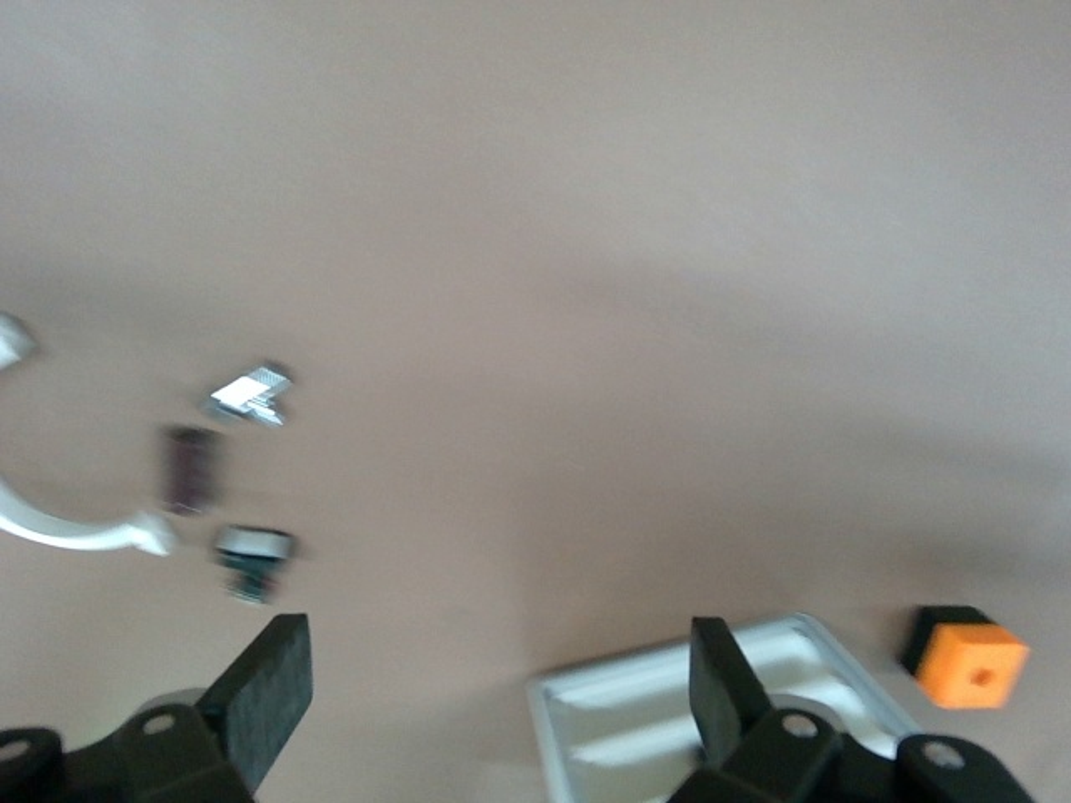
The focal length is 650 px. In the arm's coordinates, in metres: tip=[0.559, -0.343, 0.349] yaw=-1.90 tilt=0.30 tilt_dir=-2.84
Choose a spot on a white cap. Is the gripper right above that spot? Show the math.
White cap: at (256, 552)
Where the gripper would land: (443, 344)
Offset right in the picture: about -0.154 m
Offset up in the picture: about -0.151 m
Picture right, in the arm's axes = (cos(yaw), sin(yaw)) = (cos(-1.90), sin(-1.90)) = (-0.323, -0.946)
Picture up, in the arm's axes = (-sin(yaw), cos(yaw)) = (0.946, -0.323)
Move = offset right * picture right + offset up * picture up = -0.154 * (-0.323, -0.946) + (-0.151) * (0.946, -0.323) = (-0.093, 0.194) m
New position = tip + move = (0.559, -0.343) + (-0.093, 0.194) = (0.466, -0.149) m
Distance to move = sqrt((-0.093)^2 + 0.194^2) = 0.215 m
Lined up (within 0.02 m)? 0.215 >= 0.02, so no
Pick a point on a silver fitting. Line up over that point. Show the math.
Silver fitting: at (253, 393)
Where the gripper would land: (443, 344)
Offset right in the picture: about -0.140 m
Offset up in the picture: about -0.026 m
Picture right, in the arm's axes = (cos(yaw), sin(yaw)) = (cos(-1.90), sin(-1.90)) = (-0.323, -0.946)
Picture up, in the arm's axes = (-sin(yaw), cos(yaw)) = (0.946, -0.323)
Move = offset right * picture right + offset up * picture up = -0.140 * (-0.323, -0.946) + (-0.026) * (0.946, -0.323) = (0.021, 0.141) m
New position = tip + move = (0.559, -0.343) + (0.021, 0.141) = (0.580, -0.202) m
Distance to move = sqrt(0.021^2 + 0.141^2) = 0.143 m
Already lined up (within 0.02 m)? 0.143 >= 0.02, so no
